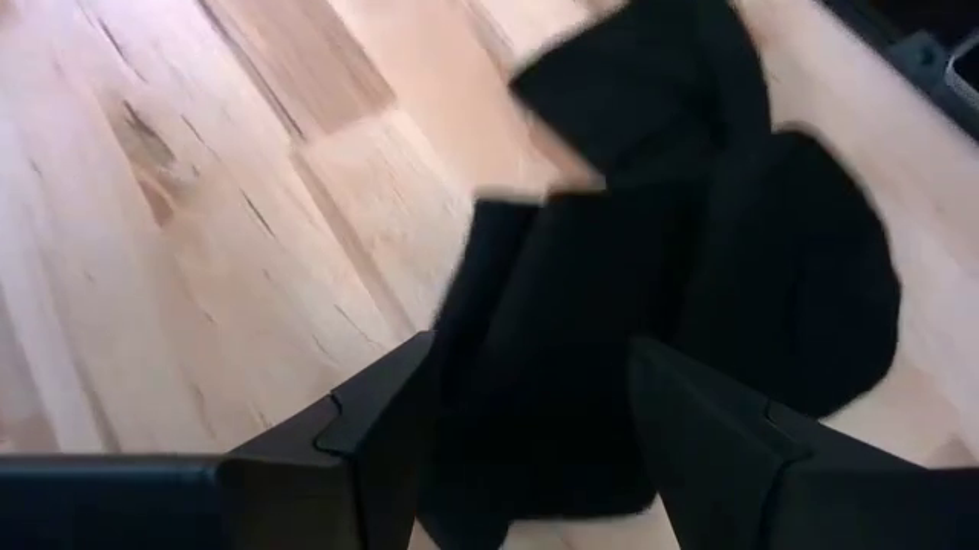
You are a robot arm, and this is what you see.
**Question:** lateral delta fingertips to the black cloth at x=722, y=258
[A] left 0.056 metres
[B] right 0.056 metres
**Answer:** [B]

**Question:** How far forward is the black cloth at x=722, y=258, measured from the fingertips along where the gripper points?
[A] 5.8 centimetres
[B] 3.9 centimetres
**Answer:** [B]

